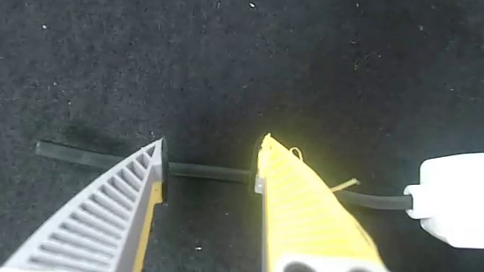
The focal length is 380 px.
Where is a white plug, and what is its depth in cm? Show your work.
Pixel: (449, 192)
Opposite edges: (444, 157), (444, 241)
Size in the image = 241 − 157 = 84 px
Real size ≈ 2.8 cm
Distance = focal length × real size ÷ size in the image = 380 × 2.8 ÷ 84 = 12.7 cm
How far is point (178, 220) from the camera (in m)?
0.139
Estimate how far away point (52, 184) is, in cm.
13.5
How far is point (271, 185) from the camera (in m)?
0.098
